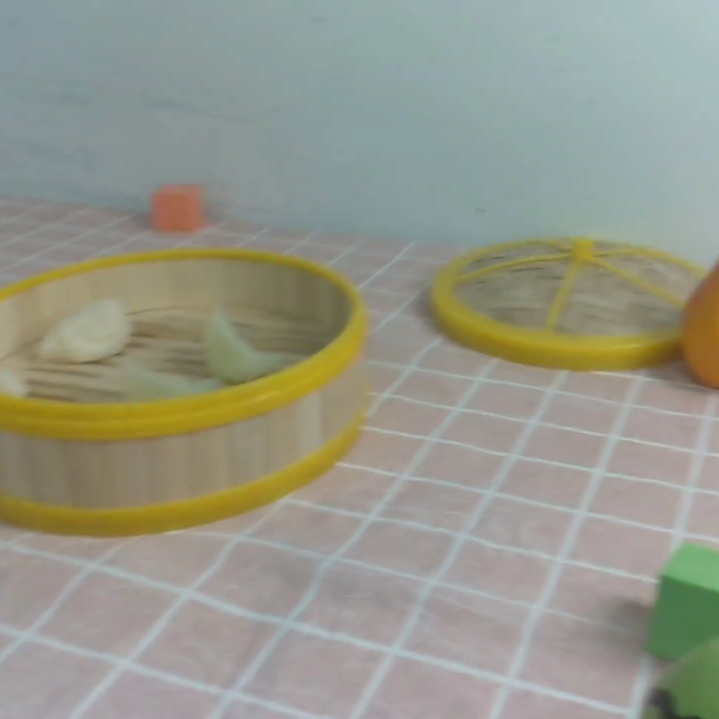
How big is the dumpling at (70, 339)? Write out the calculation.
Physical size: about 5.4 cm
Edge pixels: (38, 350), (129, 319)
Apparent size = sqrt((129 - 38)^2 + (350 - 319)^2) = 96 px
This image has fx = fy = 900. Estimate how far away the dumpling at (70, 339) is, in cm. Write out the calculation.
Depth = focal length * physical size / apparent size = 900 * 5.4 / 96 = 50.6 cm
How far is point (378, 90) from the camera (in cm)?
74.8
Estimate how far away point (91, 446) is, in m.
0.380
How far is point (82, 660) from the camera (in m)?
0.327
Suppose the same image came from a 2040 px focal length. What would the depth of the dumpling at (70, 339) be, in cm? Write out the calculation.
Depth = focal length * physical size / apparent size = 2040 * 5.4 / 96 = 114.8 cm
